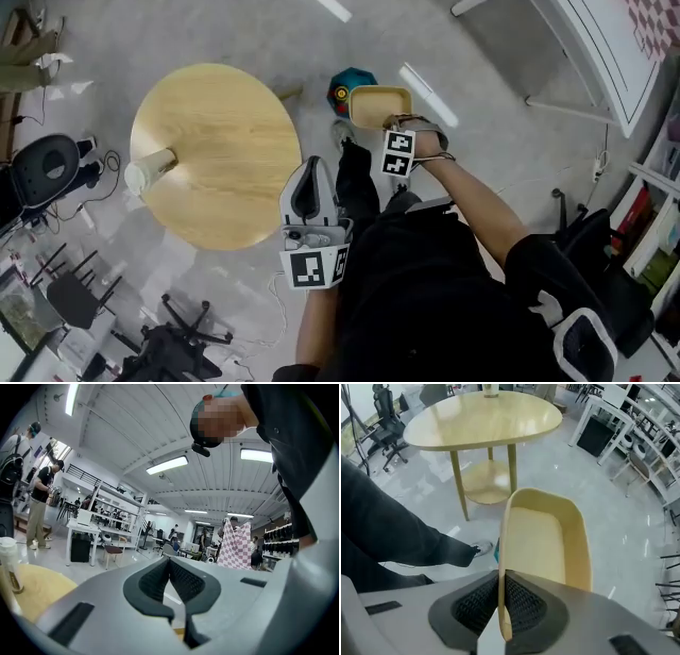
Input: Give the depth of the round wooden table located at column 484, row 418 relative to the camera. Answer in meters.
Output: 0.246 m
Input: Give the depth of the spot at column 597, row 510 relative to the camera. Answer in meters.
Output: 1.002 m
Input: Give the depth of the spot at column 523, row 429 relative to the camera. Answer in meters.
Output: 0.228 m
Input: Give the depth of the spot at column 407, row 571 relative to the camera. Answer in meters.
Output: 0.659 m
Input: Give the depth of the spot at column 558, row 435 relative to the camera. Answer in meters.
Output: 1.462 m
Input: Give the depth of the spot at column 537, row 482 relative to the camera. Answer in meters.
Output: 1.059 m
